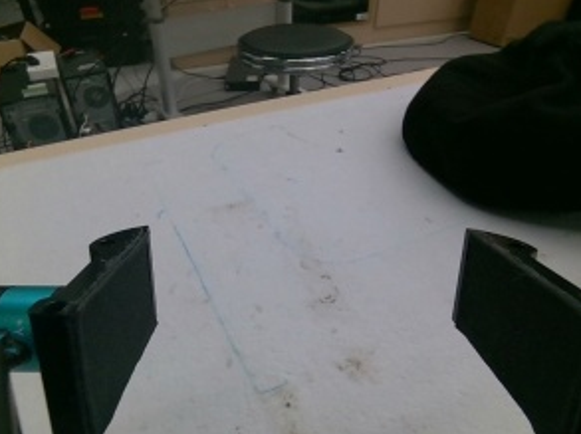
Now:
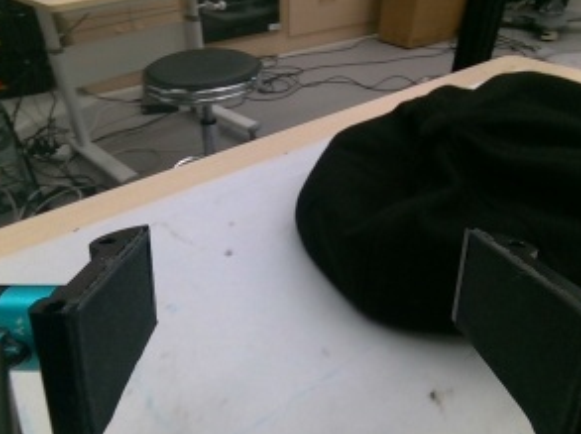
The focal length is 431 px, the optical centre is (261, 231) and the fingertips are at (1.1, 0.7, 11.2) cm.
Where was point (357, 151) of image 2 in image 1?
[466, 73]
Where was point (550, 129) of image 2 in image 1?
out of view
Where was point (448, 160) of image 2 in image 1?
[561, 63]
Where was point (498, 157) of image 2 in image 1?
out of view
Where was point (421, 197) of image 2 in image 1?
[532, 91]
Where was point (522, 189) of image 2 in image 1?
out of view
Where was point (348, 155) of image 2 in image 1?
[457, 75]
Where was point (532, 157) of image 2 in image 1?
out of view
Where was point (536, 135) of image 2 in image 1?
out of view
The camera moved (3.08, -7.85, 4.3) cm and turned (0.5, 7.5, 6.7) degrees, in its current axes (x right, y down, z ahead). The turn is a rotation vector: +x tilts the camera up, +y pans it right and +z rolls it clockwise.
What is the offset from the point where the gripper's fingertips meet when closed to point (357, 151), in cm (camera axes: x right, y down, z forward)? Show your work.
Match in image 1: (466, 73)
Lens distortion: small
With the camera's turn undone = (466, 73) rotated by (-0.5, -7.5, -6.7) degrees = (382, 66)
Disparity in y = 66 - 151 = -85 px
Pixels from centre = 66 - 231 = -165 px
Depth = (focal length * move down - pixels from centre * move ahead) / disparity = (431 * (-7.85) - (-165) * 4.3) / (-85) = (-3383.35 - (-709.5)) / (-85) = -2673.85 / (-85) = 31.5 cm
Right of the camera = (x - centre x) * depth / focal length = (357 - 261) * 31.5 / 431 = 7.0 cm
Down from the camera = (y - centre y) * depth / focal length = (151 - 231) * 31.5 / 431 = -5.8 cm
Offset = (right, down, depth) - fingertips = (7.0, -5.8, 31.5) - (1.1, 0.7, 11.2) = (5.9, -6.5, 20.3) cm
Between the fingers? no
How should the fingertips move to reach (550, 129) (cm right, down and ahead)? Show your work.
Match in image 1: out of view, so can't triangulate
Depth by eye ~ 24.1 cm
Right of the camera ~ 16.3 cm
Down from the camera ~ -5.8 cm
Offset = (right, down, depth) - fingertips = (16.3, -5.8, 24.1) - (1.1, 0.7, 11.2) = (15.2, -6.5, 12.9) cm
Between the fingers? no
